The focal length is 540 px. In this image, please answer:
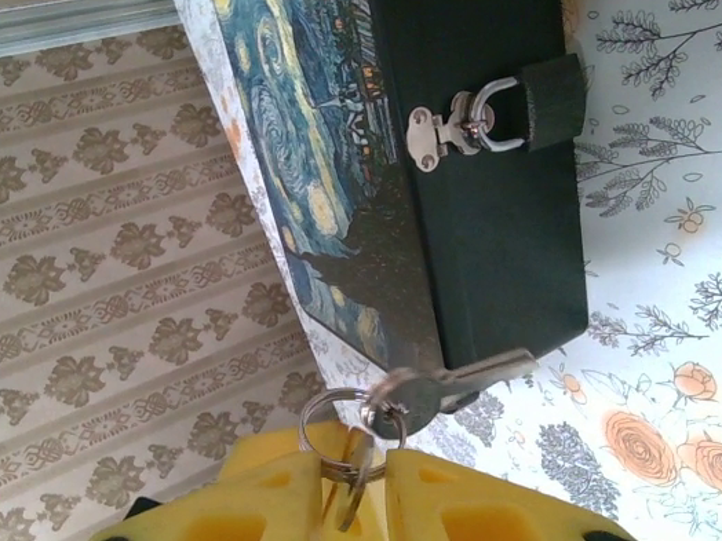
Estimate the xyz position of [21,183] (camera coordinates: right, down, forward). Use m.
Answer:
(-0.447, -0.114, 0.689)

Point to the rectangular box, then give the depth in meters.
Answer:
(481, 242), 0.216 meters

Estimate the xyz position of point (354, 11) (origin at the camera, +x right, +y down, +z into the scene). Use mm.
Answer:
(-2, -90, 185)

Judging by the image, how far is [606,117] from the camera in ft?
0.70

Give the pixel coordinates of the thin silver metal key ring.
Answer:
(305, 423)

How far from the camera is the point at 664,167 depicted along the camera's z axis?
0.657ft

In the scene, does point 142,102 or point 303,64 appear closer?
point 303,64

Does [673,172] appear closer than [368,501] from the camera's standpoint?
No

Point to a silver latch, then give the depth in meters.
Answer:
[447, 131], 0.194 meters

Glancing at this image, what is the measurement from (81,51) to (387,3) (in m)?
0.72

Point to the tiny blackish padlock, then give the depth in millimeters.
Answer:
[550, 102], 203 millimeters

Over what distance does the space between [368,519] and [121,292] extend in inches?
27.07

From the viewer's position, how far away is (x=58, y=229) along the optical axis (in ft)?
2.29

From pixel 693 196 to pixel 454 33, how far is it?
0.341 feet

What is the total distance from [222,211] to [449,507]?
752mm

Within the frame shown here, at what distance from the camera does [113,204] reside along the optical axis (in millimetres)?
729

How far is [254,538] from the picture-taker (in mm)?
72

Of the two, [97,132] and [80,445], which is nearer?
[80,445]

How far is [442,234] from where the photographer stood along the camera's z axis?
8.11 inches

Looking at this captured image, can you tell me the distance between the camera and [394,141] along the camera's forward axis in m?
0.19

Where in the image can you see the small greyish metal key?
(454, 382)

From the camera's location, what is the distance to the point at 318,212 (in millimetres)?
282
